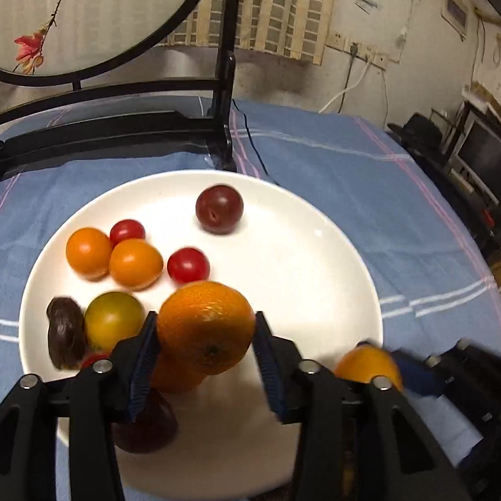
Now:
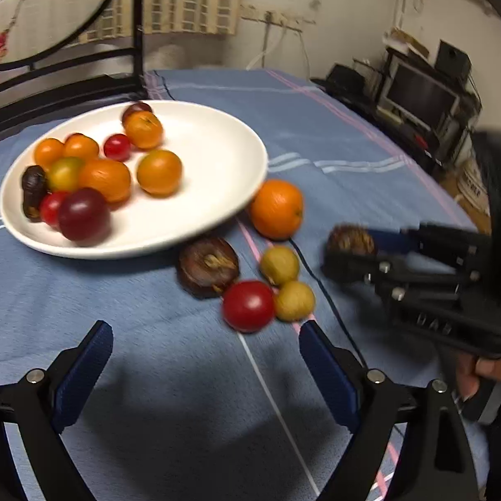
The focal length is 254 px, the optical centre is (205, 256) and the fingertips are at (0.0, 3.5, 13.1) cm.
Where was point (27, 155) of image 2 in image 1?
[61, 239]
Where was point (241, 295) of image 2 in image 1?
out of view
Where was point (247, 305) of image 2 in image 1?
out of view
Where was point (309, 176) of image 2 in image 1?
[405, 331]
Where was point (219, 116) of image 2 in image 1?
[324, 226]
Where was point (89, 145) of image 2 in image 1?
[146, 259]
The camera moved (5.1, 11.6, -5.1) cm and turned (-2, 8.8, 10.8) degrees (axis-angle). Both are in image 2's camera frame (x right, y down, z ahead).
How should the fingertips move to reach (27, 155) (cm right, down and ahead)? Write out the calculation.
Same point in image 1: (61, 239)
Lens distortion: too large to triangulate
Estimated depth ≈ 21.0 cm
Right of the camera ≈ -19.3 cm
Down from the camera ≈ -11.0 cm
Offset = (right, down, depth) − fingertips = (-19.3, -11.0, 21.0) − (0.0, 3.5, 13.1) = (-19.3, -14.5, 7.9) cm
Between the fingers? no
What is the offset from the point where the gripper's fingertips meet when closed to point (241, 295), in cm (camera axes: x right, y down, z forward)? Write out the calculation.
Same point in image 1: out of view, so can't triangulate
Estimated depth ≈ 13.8 cm
Right of the camera = (x − centre x) × depth / focal length = (241 − 205) × 13.8 / 254 = 2.0 cm
Down from the camera = (y − centre y) × depth / focal length = (295 − 256) × 13.8 / 254 = 2.1 cm
Offset = (right, down, depth) − fingertips = (2.0, 2.1, 13.8) − (0.0, 3.5, 13.1) = (2.0, -1.4, 0.7) cm
Between the fingers? maybe
